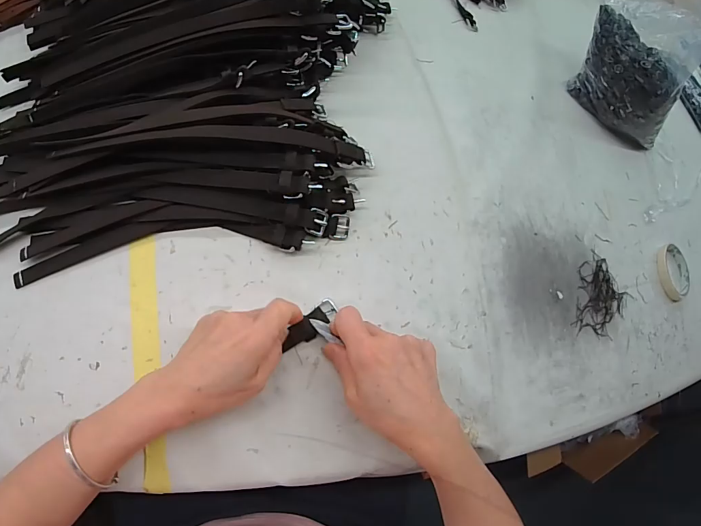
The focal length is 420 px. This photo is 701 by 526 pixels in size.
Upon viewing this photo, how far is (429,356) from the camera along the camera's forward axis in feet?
1.040

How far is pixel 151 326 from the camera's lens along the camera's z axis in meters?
0.318

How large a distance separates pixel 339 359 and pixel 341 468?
3.83 inches

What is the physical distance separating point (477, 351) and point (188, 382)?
271mm

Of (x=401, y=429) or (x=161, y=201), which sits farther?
(x=161, y=201)

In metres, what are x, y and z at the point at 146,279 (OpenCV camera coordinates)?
(-0.173, 0.013, 0.326)

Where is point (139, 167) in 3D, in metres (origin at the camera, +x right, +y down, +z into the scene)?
(-0.182, -0.089, 0.329)

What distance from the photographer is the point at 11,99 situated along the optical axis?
330 mm

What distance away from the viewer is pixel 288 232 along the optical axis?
357mm

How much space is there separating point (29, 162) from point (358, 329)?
33.7cm

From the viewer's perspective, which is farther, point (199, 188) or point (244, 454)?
point (199, 188)

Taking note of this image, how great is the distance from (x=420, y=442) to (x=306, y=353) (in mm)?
122

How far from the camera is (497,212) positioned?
0.453 meters

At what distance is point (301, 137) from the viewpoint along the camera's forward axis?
0.359 m

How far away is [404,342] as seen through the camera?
30.9cm

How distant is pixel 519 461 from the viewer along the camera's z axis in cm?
98.1

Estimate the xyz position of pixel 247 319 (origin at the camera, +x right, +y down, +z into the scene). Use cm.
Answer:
(-7.0, 3.8, 27.8)

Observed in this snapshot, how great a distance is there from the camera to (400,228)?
405 millimetres

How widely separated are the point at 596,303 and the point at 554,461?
0.785m

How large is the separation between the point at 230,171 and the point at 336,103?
0.153 metres

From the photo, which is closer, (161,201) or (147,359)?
(147,359)
